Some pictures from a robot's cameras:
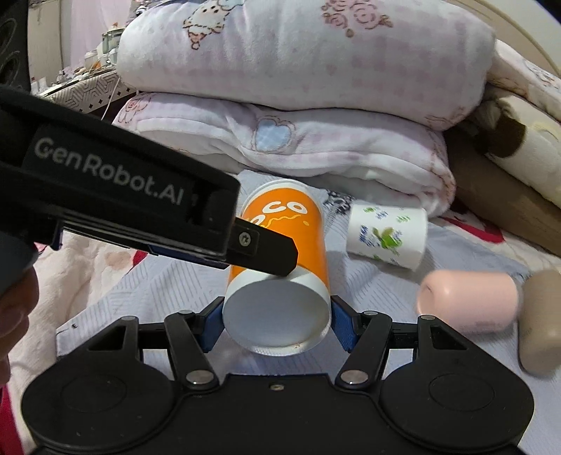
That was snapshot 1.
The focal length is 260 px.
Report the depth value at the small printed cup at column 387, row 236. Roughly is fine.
About 237 mm.
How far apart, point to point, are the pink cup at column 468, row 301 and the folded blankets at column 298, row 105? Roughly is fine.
I get 322 mm.
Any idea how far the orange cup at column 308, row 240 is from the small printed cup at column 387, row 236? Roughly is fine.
Close to 138 mm.
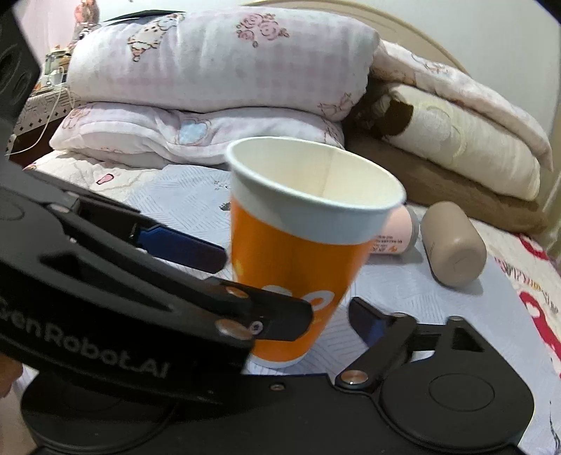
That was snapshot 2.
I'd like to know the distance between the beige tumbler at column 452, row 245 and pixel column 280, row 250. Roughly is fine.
roughly 250 mm
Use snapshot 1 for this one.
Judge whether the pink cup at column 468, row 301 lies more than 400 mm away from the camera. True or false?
False.
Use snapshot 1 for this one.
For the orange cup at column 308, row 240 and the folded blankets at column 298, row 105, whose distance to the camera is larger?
I think the folded blankets.
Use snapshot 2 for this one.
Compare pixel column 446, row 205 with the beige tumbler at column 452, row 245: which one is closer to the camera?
The beige tumbler at column 452, row 245 is closest.
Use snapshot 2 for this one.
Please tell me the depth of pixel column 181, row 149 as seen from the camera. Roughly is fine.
About 412 mm.
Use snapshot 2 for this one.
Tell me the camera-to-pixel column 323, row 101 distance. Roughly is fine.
It's 384 mm away.
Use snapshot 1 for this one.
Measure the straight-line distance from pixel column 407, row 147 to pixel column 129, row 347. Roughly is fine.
Around 345 mm.
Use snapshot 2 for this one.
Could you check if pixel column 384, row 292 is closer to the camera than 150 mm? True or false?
False.
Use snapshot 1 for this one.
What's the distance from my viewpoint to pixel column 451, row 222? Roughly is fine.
Depth: 353 mm.
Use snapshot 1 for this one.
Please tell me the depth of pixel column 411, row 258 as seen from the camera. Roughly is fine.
Looks like 231 mm.
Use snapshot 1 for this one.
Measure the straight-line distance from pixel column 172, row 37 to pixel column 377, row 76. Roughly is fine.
That's roughly 305 mm.
